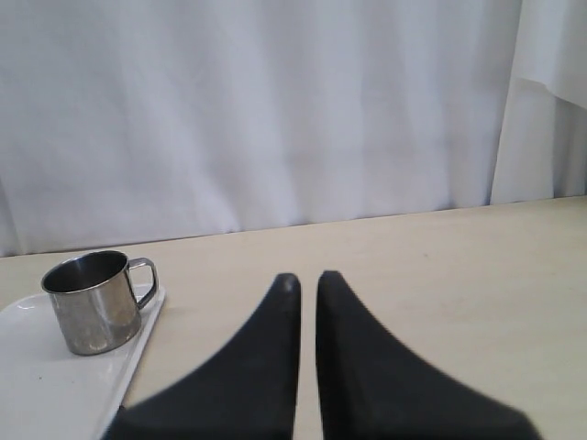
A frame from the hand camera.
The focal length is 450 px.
Question: What depth does the camera see the spot at [345, 99] at?
Answer: 0.643 metres

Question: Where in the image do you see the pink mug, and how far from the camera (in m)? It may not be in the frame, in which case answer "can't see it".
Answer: can't see it

Question: Give a pixel on the tray mug, and its distance along the optical axis in m. It may not be in the frame, in which case answer "can't see it".
Answer: [93, 308], 0.446 metres

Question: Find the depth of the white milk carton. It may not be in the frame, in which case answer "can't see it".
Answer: can't see it

Question: How far away does the spot at [237, 47] sit from the point where this was shot?
Answer: 0.605 metres

